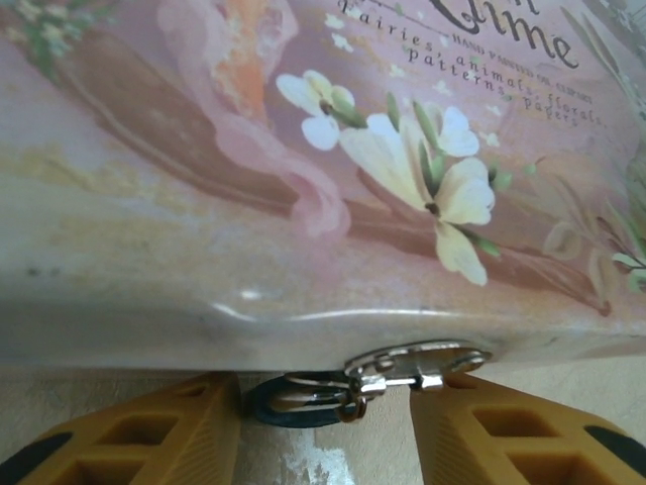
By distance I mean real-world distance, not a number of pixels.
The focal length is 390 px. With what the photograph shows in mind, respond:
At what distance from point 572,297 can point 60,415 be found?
0.365 feet

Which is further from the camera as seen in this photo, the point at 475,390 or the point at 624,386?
the point at 624,386

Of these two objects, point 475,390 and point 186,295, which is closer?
point 186,295

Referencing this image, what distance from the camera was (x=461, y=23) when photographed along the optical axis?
0.08m

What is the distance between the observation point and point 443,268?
0.05m

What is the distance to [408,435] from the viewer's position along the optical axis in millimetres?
132

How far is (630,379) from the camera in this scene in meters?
0.20

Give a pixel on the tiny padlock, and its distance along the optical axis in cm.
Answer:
(301,404), 8.6 cm

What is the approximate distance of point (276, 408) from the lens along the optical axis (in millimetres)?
91

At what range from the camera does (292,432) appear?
0.378ft

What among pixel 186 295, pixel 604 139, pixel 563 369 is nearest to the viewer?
pixel 186 295

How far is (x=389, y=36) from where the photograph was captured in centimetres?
6.6

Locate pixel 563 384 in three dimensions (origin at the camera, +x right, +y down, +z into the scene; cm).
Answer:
(11.1, 6.6, 17.7)

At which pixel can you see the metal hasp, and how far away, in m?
[419, 365], 0.063 m

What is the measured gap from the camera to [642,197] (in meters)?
0.09

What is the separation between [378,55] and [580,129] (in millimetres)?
54

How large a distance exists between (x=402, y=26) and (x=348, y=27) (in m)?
0.01

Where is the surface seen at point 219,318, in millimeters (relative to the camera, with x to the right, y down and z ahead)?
(-10, 8, 39)
